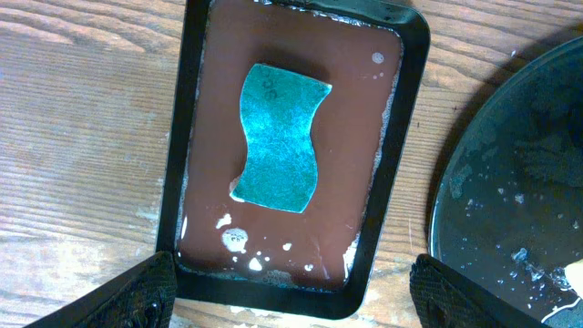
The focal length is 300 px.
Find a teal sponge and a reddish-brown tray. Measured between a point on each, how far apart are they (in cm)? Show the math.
Teal sponge: pixel (277, 137), depth ≈ 24.4 cm
Reddish-brown tray: pixel (182, 137), depth ≈ 24.8 cm
Offset across the image ≈ 8.0 cm
Depth offset = 24.8 - 24.4 = 0.4 cm
Total distance = sqrt(offset across the image^2 + depth offset^2) = sqrt(8.0^2 + 0.4^2) = 8.0 cm
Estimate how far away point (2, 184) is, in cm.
26.8
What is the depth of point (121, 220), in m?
0.279
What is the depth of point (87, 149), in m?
0.266
